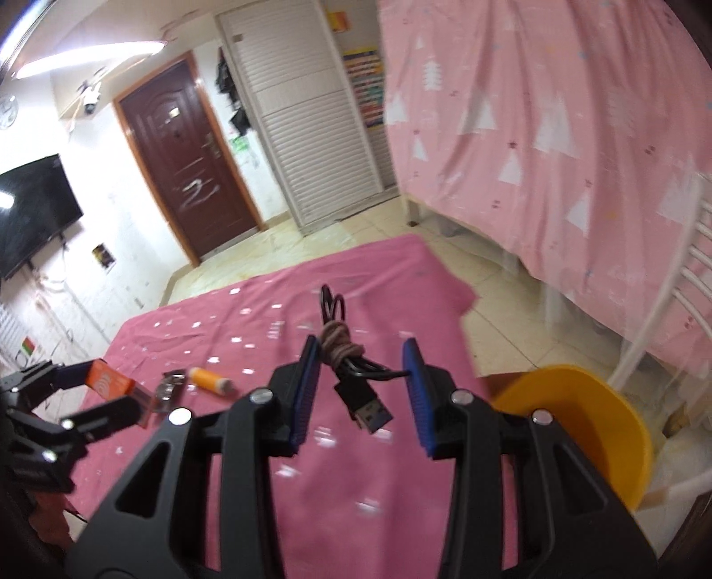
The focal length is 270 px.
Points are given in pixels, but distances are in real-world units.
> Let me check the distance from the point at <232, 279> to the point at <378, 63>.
Roughly 2.12 metres.
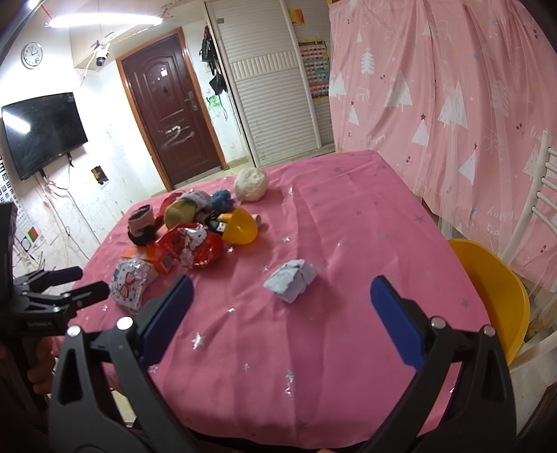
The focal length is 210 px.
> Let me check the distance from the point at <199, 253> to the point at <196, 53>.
Roughly 2.67 metres.
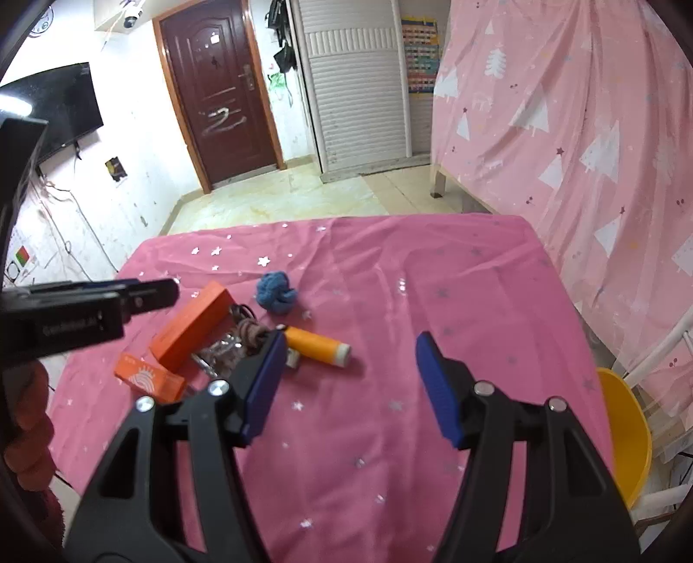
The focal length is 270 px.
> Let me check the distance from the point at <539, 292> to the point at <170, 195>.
Roughly 2.87 metres.
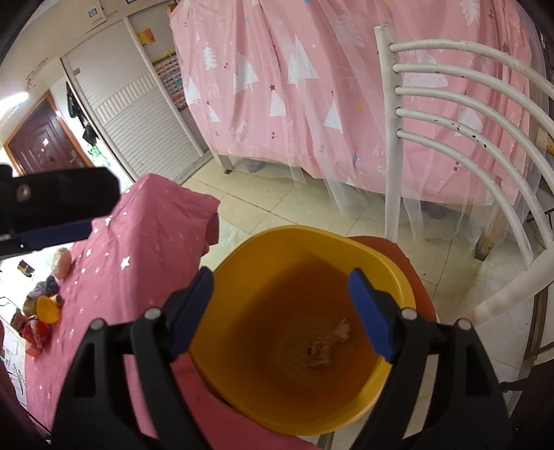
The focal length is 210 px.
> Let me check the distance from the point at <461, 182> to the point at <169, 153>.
Roughly 2.28 metres.
